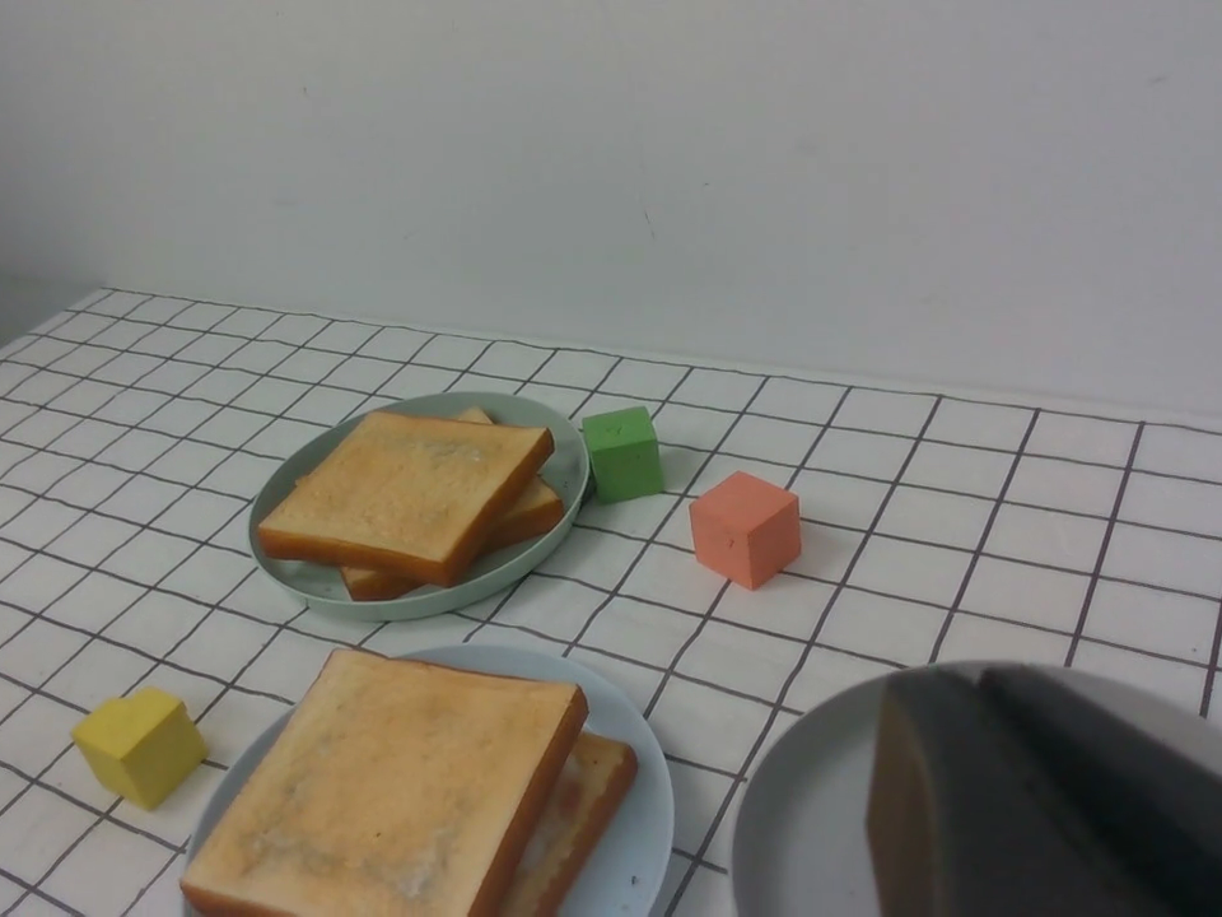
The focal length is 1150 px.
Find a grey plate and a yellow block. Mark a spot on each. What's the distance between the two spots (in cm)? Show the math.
Grey plate: pixel (801, 857), depth ~ 40.8 cm
Yellow block: pixel (139, 740), depth ~ 48.1 cm
Difference in the image plane ~ 25.7 cm
Depth difference = 48.1 - 40.8 = 7.3 cm
Straight-line distance = sqrt(difference in the image plane**2 + depth difference**2) = sqrt(25.7**2 + 7.3**2) = 26.7 cm
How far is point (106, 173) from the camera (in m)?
0.887
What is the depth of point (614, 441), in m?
0.587
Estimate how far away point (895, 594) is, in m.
0.507
